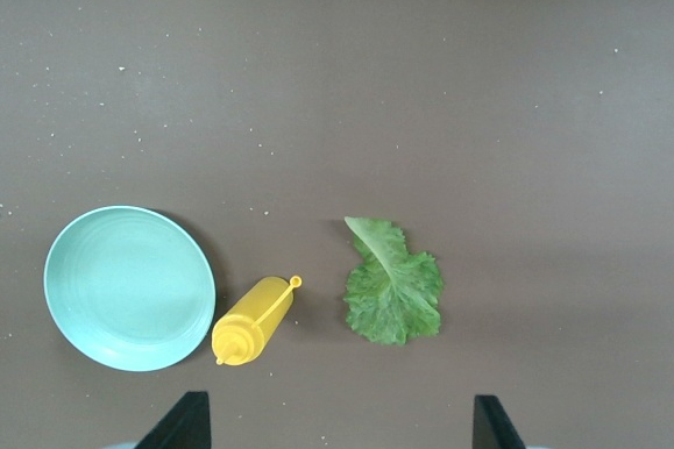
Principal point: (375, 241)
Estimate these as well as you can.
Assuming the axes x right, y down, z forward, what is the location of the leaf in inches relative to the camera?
(0.8, 2.3, 20.6)
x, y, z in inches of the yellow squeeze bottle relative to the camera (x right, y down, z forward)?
(-4.6, 3.1, 15.3)
